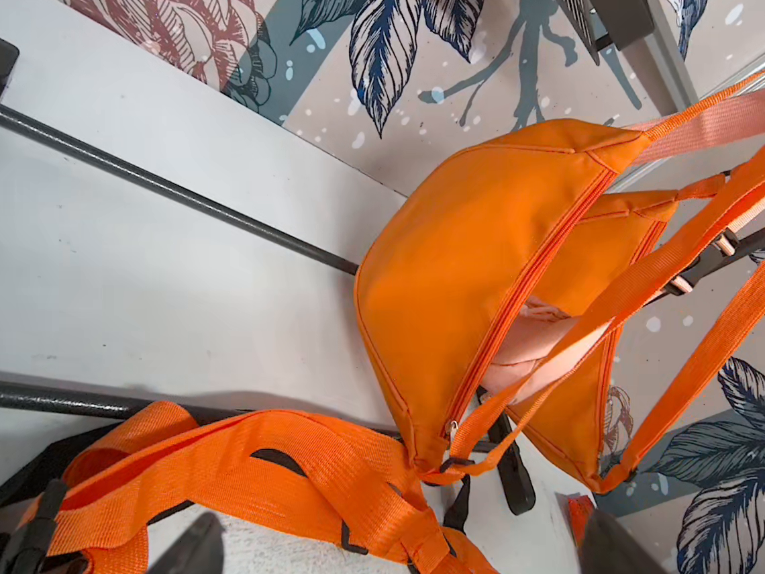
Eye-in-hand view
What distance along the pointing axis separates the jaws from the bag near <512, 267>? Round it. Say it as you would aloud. twenty-six centimetres
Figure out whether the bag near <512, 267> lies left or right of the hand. right
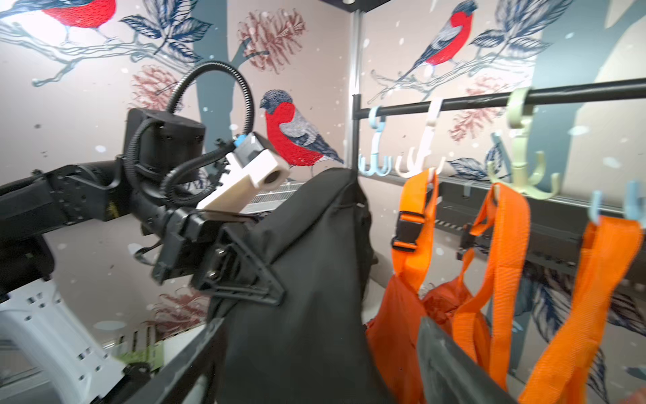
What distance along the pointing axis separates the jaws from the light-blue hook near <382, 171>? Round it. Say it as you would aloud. thirty-eight centimetres
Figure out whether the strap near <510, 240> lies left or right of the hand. right
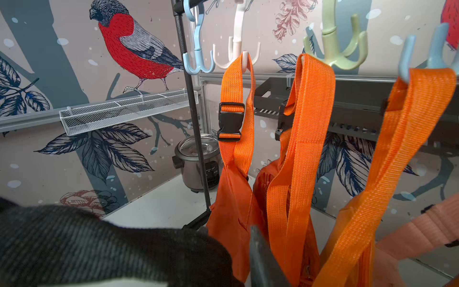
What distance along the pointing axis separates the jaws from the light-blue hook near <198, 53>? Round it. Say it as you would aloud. thirty-one centimetres
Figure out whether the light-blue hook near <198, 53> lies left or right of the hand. left
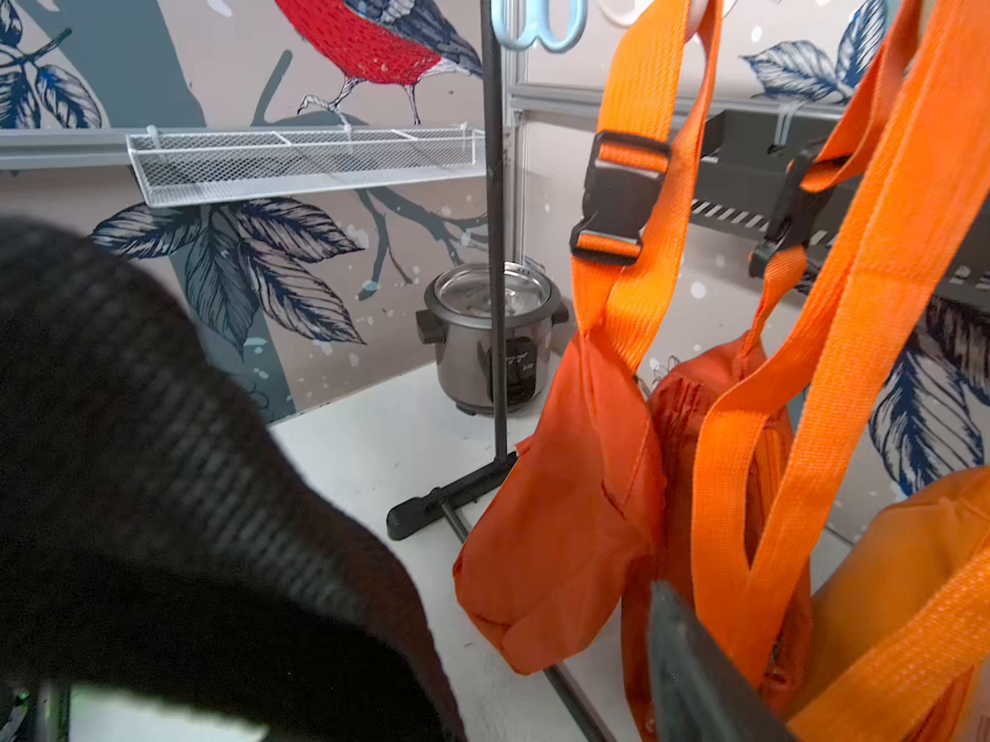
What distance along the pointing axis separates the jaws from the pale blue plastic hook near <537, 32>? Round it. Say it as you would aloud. twenty-nine centimetres
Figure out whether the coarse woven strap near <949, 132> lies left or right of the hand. right
